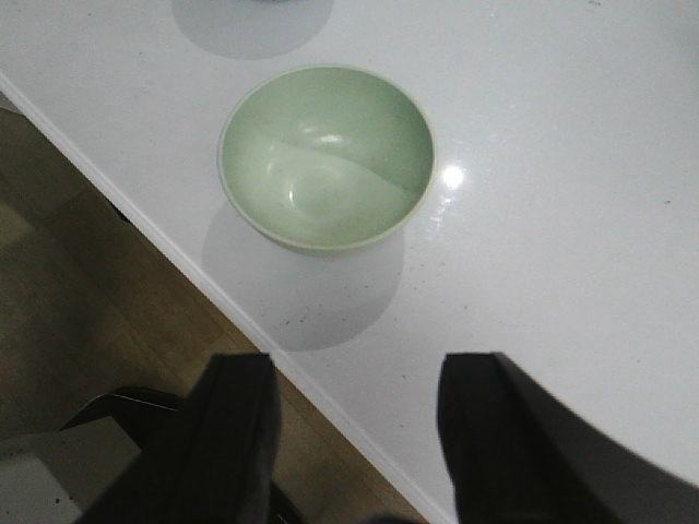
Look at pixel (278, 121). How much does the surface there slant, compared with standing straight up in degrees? 27 degrees.
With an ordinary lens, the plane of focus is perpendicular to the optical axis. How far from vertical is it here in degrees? 68 degrees.
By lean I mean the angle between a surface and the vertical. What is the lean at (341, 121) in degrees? 35 degrees.
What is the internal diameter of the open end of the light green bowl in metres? 0.121 metres.
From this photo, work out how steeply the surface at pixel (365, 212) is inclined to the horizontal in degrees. 18 degrees.
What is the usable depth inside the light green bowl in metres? 0.050 metres.
